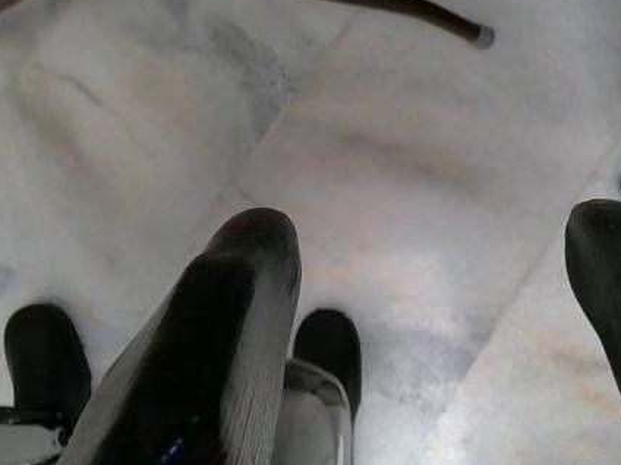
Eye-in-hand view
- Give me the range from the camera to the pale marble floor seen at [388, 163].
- Its depth is about 65.3 cm.
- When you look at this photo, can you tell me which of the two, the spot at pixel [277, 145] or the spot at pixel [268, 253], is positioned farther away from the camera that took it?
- The spot at pixel [277, 145] is the more distant one.
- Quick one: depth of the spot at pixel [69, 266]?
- Its depth is about 67.4 cm.
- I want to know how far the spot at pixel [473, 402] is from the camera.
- 62.4 cm.
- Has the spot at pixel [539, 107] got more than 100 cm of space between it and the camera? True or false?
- False
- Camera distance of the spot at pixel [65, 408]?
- The depth is 63.4 cm.
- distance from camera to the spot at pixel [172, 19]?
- Estimated at 68.9 cm.
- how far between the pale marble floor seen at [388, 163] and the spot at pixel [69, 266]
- 36.6 cm
